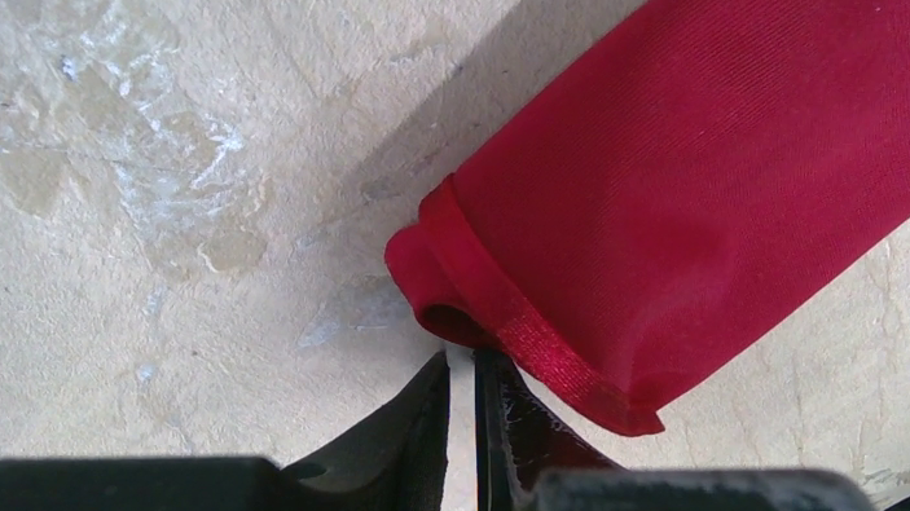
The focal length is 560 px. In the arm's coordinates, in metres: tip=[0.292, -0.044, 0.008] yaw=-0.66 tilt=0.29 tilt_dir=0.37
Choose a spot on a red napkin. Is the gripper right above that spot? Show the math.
Red napkin: pixel (809, 87)
Going straight down, the gripper lands at: (470, 353)
Error right in the picture ≈ 0.059 m
Error up in the picture ≈ 0.075 m
Picture right, in the arm's axes = (cos(yaw), sin(yaw)) = (cos(-0.66), sin(-0.66)) = (0.790, -0.613)
Picture up, in the arm's axes = (-sin(yaw), cos(yaw)) = (0.613, 0.790)
Move = error right × picture right + error up × picture up = 0.059 × (0.790, -0.613) + 0.075 × (0.613, 0.790) = (0.093, 0.023) m
New position = tip + move = (0.292, -0.044) + (0.093, 0.023) = (0.385, -0.021) m
Distance to move = √(0.093² + 0.023²) = 0.096 m
Lined up (within 0.02 m)? 0.096 ≥ 0.02, so no
